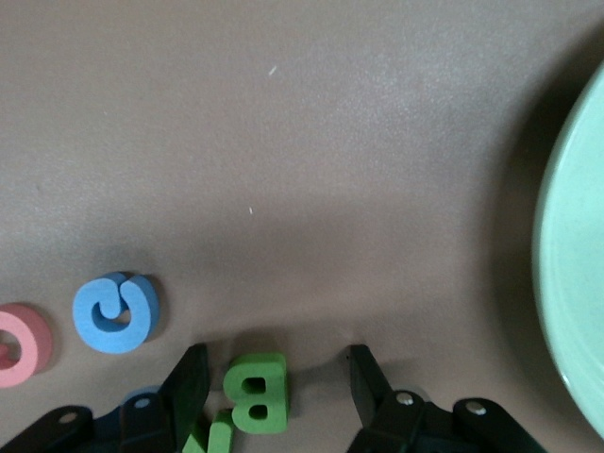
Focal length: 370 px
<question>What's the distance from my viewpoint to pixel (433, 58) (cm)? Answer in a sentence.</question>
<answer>Looking through the camera, pixel (433, 58) is about 13.3cm away.</answer>
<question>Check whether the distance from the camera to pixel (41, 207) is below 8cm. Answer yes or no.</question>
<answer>no</answer>
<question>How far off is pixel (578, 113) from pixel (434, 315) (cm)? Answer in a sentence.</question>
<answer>A string stretched from pixel (434, 315) to pixel (578, 113) would measure 8.4cm.</answer>
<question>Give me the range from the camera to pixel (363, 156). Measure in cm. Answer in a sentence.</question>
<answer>The camera depth at pixel (363, 156) is 13.8cm.</answer>
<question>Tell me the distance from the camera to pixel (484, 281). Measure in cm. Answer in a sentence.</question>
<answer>The estimated depth of pixel (484, 281) from the camera is 14.2cm.</answer>
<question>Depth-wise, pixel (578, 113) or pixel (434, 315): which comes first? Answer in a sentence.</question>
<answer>Between pixel (578, 113) and pixel (434, 315), the lens is nearest to pixel (578, 113).</answer>
